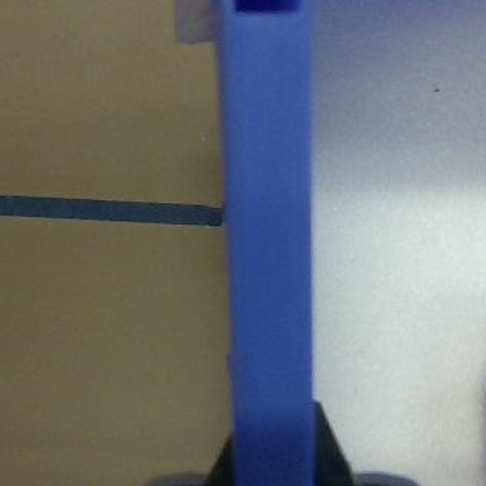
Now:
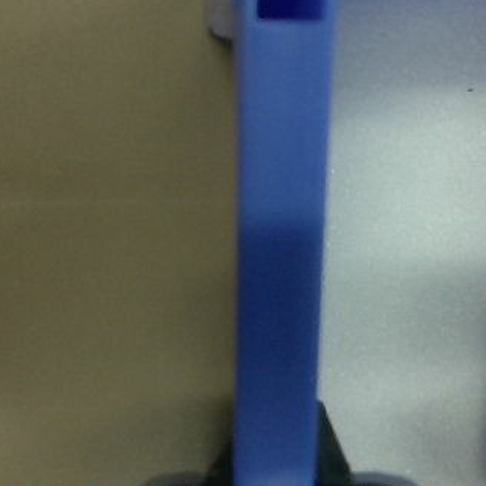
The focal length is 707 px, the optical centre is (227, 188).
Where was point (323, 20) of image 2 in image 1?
moved
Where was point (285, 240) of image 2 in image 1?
moved
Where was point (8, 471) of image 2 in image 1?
out of view
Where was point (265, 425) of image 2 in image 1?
moved
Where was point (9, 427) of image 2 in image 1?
out of view
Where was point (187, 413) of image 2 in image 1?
out of view
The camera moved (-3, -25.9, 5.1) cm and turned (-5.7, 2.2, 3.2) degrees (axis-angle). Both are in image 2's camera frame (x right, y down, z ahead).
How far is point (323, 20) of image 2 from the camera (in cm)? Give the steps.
Same point in image 1: it moved, so can't triangulate
Depth ≈ 9.6 cm
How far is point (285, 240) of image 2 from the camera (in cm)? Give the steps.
Same point in image 1: it moved, so can't triangulate
Depth ≈ 10.3 cm
